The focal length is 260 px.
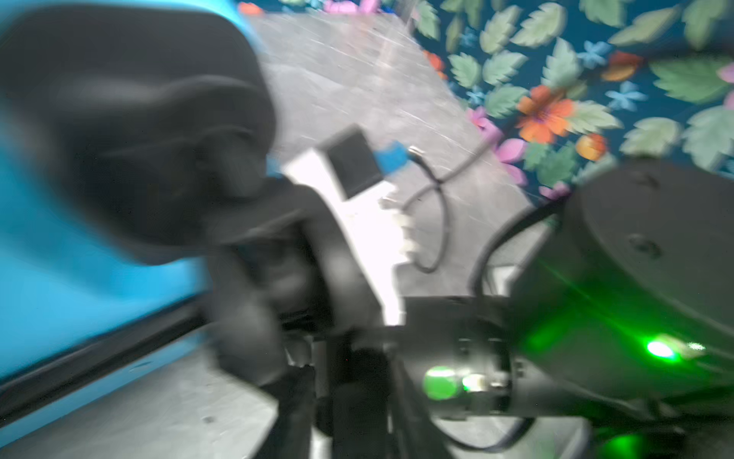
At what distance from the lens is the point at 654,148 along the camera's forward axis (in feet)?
1.11

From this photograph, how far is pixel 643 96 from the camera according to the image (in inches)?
13.16

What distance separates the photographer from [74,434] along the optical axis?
0.19 meters

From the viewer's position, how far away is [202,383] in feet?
0.74

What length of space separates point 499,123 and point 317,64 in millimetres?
347

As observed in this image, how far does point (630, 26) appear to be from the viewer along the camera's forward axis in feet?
1.06

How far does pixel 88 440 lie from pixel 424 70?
2.167 feet

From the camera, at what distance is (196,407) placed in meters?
0.22

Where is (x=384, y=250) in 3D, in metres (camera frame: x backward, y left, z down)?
(-0.127, -0.014, 0.009)

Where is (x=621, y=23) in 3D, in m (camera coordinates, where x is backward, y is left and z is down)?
(-0.330, -0.344, -0.250)

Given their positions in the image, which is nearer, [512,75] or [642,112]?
[642,112]

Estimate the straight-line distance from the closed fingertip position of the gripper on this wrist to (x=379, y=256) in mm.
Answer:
51

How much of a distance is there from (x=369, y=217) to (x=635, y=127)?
17.74 inches

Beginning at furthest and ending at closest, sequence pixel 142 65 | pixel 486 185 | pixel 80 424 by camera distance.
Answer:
pixel 486 185 → pixel 80 424 → pixel 142 65

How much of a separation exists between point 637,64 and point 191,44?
19.97 inches

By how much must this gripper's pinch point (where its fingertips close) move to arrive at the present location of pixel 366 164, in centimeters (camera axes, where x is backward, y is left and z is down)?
(-3.5, -0.6, -8.2)

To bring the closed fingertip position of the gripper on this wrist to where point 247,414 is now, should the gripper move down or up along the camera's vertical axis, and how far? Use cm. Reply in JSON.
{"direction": "down", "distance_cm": 10.1}

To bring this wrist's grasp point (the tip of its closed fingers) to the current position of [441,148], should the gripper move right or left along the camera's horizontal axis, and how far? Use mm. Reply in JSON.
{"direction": "right", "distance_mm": 148}

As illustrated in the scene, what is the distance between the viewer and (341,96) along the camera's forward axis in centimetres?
41.4

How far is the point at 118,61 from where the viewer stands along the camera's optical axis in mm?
69

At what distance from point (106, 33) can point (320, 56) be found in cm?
43.8

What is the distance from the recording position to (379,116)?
0.42 m

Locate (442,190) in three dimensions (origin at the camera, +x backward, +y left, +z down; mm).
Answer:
(-400, -135, -59)

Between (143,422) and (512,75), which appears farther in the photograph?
(512,75)

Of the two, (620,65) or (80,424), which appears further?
(620,65)

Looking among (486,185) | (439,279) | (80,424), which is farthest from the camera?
(486,185)
